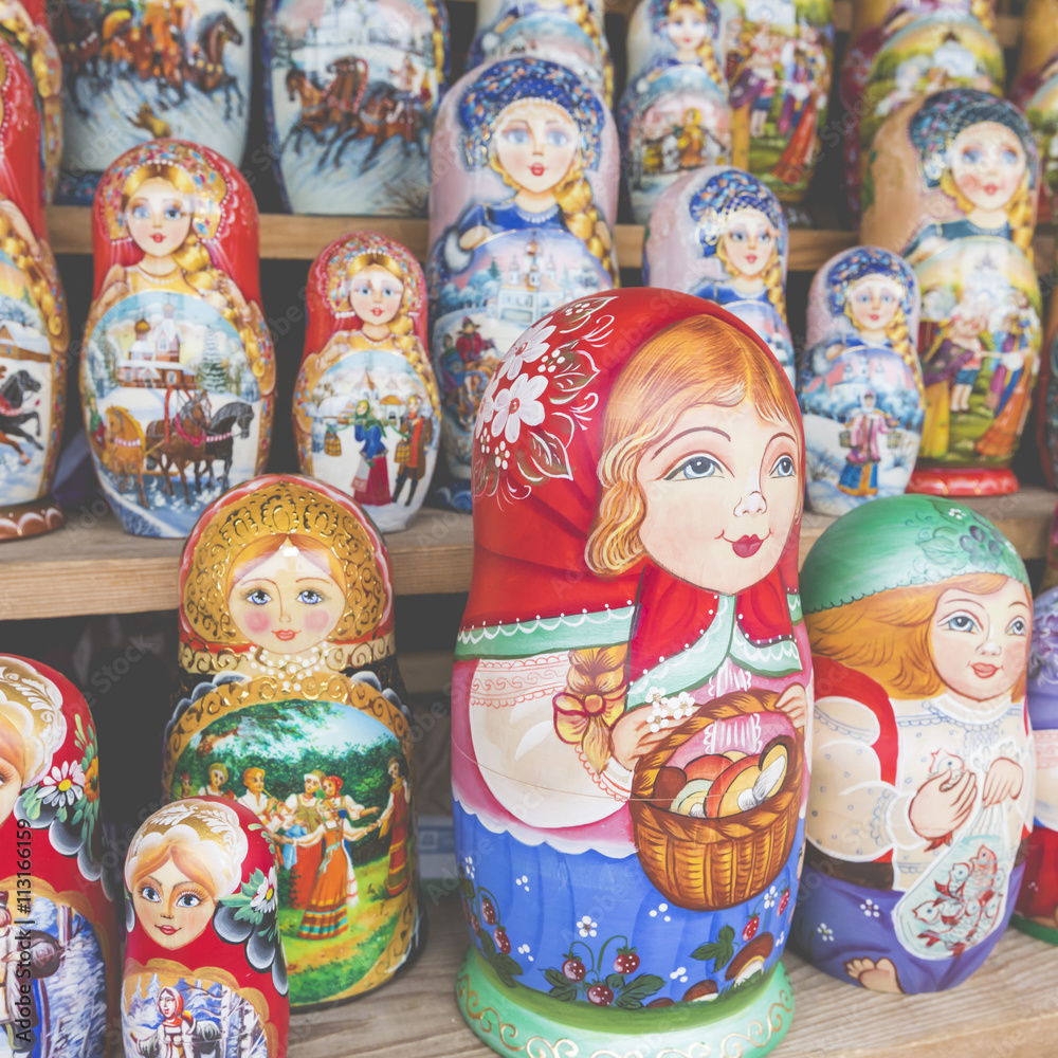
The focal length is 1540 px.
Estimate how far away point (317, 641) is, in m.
0.51
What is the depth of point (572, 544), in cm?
47.2
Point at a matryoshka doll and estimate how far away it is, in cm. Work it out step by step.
Location: (303, 721)
Edge pixels: (256, 479), (353, 996)
Size in the image = sqrt((353 - 256)**2 + (996 - 479)**2) = 526 px
Real size ~ 17.5 cm
Distance = focal length * real size / size in the image = 1540 * 17.5 / 526 = 51.2 cm
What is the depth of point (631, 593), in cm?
46.9
